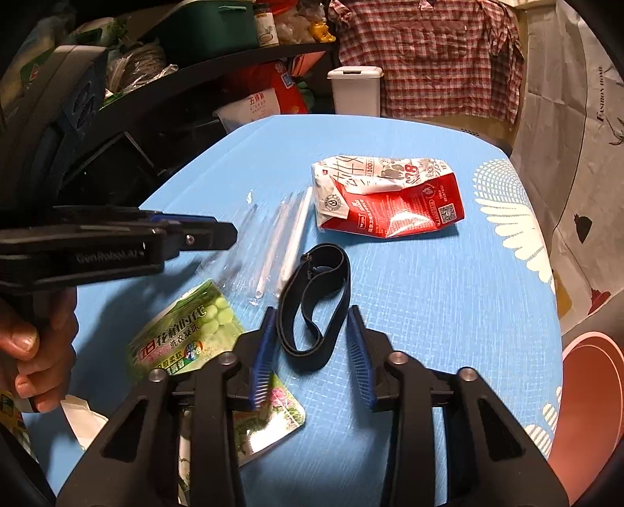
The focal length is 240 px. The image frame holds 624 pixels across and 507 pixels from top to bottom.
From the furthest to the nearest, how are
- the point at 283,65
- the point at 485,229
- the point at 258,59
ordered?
the point at 283,65
the point at 258,59
the point at 485,229

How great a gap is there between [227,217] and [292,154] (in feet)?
0.409

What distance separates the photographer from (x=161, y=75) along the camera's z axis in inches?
10.50

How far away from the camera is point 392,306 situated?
13.5 cm

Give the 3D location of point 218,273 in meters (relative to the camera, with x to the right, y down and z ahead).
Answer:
(-0.069, 0.013, 0.168)

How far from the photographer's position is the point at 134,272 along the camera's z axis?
0.238 feet

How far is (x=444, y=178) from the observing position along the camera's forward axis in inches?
5.76

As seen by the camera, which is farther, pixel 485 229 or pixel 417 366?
pixel 485 229

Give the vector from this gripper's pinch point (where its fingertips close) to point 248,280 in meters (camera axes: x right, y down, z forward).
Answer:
(-0.045, -0.019, 0.032)

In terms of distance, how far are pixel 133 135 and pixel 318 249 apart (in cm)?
48.6

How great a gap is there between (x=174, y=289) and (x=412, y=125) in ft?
1.251

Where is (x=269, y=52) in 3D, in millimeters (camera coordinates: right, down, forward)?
(-105, -501, 426)

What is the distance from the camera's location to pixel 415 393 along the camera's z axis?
0.061 metres

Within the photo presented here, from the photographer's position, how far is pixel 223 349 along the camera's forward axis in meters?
0.117

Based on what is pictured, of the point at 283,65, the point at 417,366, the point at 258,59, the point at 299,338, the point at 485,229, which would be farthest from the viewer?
the point at 283,65

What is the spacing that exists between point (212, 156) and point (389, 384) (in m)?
0.360

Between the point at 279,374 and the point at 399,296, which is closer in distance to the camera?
the point at 279,374

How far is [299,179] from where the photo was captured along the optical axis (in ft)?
0.769

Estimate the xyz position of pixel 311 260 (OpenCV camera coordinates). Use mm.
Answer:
(0, 3, 139)

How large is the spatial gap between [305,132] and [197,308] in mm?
291

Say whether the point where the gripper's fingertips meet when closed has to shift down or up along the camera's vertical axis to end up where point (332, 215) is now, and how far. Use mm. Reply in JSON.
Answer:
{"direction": "up", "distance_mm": 63}

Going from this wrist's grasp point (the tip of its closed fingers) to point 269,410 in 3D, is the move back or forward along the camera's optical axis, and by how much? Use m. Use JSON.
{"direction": "back", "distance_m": 0.035}

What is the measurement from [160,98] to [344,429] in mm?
433

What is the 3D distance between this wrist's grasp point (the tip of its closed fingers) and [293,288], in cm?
2.2

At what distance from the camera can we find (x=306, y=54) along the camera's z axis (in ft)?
1.989

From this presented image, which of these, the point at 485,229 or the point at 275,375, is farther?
the point at 485,229

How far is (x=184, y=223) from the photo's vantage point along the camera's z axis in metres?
0.117
